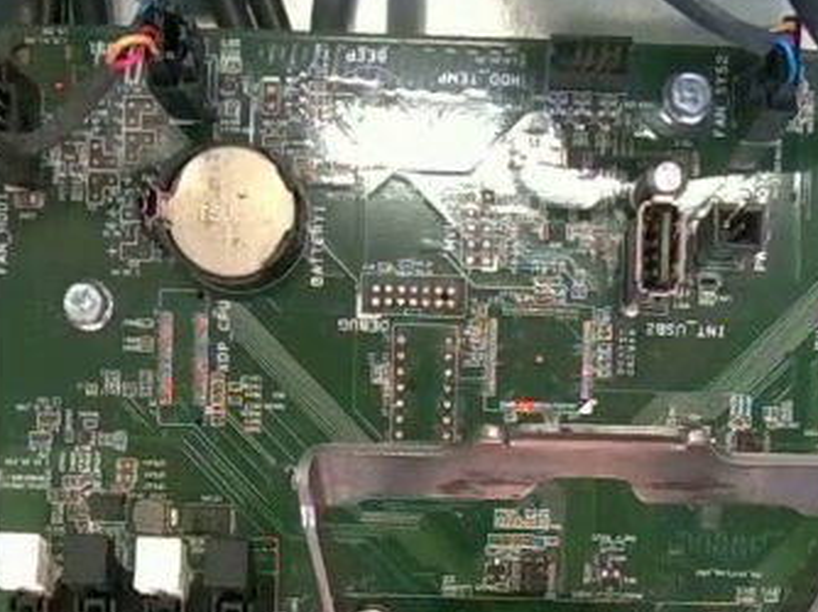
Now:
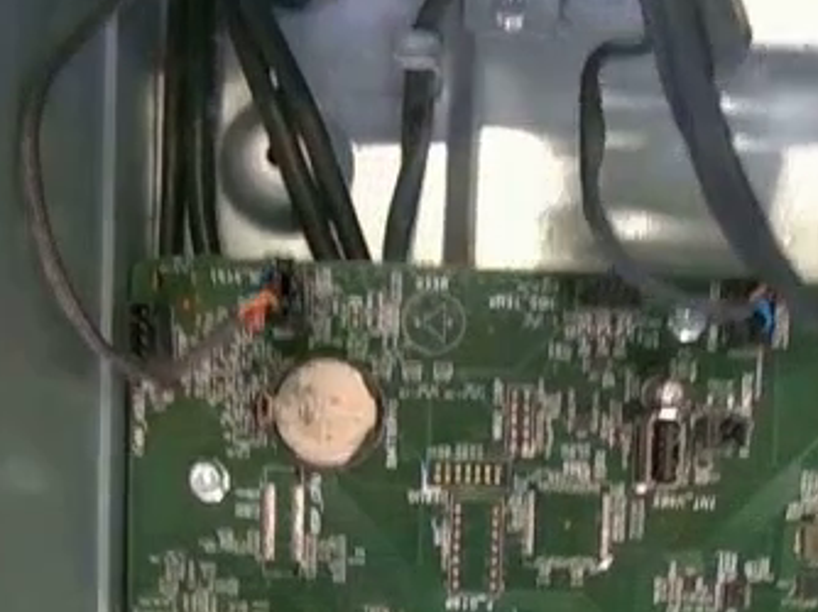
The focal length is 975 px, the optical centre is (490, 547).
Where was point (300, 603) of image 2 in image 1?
[205, 460]
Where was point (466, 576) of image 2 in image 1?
[412, 424]
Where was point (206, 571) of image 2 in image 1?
[88, 421]
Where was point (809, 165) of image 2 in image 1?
out of view
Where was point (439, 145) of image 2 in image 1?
out of view
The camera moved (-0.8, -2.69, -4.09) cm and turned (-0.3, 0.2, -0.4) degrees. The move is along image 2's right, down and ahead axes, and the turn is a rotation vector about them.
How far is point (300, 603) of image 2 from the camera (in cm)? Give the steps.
Match in image 1: (205, 460)
Lens distortion: small
With the camera's turn undone = (205, 460) rotated by (0.3, -0.2, 0.4) degrees = (202, 453)
Shift in y = 453 − 603 = -150 px
Pixels from centre = 453 − 547 = -94 px
Depth = (focal length × move down − pixels from centre × move ahead) / shift = (975 × (-2.69) − (-94) × (-4.09)) / (-150) = (-2622.75 − 384.46) / (-150) = -3007.21 / (-150) = 20.0 cm
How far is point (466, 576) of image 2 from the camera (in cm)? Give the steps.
Match in image 1: (412, 424)
Lens distortion: small
With the camera's turn undone = (412, 424) rotated by (0.3, -0.2, 0.4) degrees = (409, 418)
Shift in y = 418 − 576 = -158 px
Pixels from centre = 418 − 547 = -129 px
Depth = (focal length × move down − pixels from centre × move ahead) / shift = (975 × (-2.69) − (-129) × (-4.09)) / (-158) = (-2622.75 − 527.61) / (-158) = -3150.36 / (-158) = 19.9 cm
